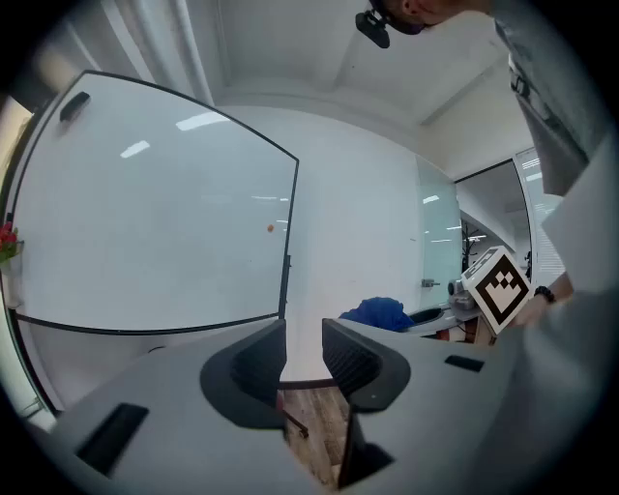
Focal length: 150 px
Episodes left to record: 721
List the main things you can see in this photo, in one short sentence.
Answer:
I can see a whiteboard, red flowers, dark gripper fingers, a blue bundle, a cube with a black and white marker, a glass panel and part of a person.
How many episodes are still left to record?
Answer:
721 episodes
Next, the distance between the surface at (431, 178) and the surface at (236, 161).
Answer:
I get 205.6 cm.
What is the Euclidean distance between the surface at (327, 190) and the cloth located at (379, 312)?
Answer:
Somewhere around 103.4 cm.
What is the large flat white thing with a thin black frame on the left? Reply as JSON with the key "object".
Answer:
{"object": "whiteboard"}
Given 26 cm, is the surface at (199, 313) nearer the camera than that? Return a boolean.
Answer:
False
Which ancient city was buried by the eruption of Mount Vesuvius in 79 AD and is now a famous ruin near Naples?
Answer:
Pompeii
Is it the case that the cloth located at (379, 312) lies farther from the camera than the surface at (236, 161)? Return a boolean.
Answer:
False
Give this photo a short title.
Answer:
Gripper's view of a bright office
